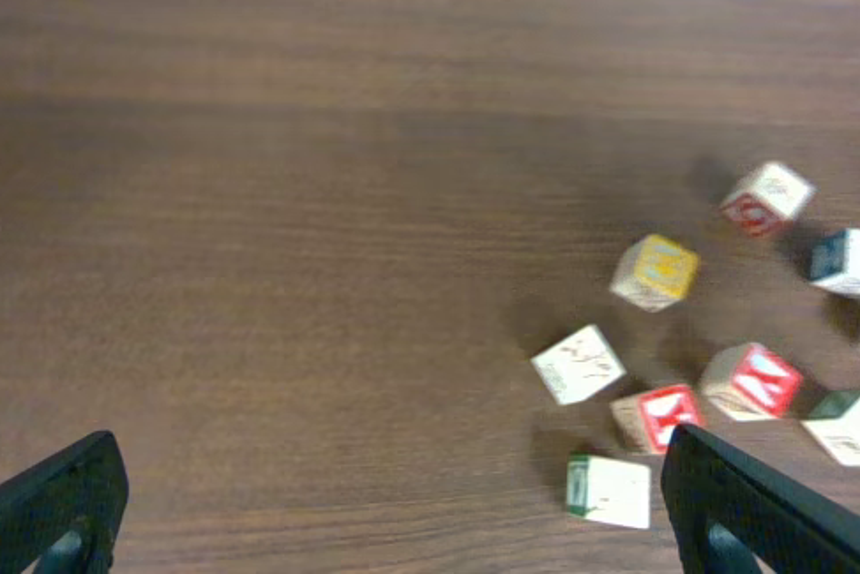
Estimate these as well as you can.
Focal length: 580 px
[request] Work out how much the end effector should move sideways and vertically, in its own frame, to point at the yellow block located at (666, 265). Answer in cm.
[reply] right 15 centimetres, then down 8 centimetres
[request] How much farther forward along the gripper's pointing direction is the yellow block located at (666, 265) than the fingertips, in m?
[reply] 0.22 metres
